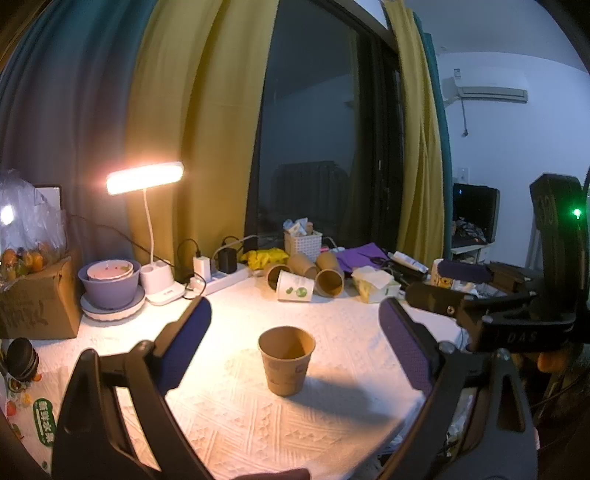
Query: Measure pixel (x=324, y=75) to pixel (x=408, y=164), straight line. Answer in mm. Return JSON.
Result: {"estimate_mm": 642}
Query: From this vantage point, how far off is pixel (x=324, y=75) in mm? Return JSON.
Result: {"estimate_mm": 909}
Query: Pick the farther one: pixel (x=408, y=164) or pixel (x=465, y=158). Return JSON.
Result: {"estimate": "pixel (x=465, y=158)"}
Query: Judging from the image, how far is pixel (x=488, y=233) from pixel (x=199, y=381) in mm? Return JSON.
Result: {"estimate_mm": 1970}
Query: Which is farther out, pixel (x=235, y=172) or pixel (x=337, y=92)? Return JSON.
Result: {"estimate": "pixel (x=337, y=92)"}
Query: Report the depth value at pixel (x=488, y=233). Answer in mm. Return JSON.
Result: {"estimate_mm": 1284}
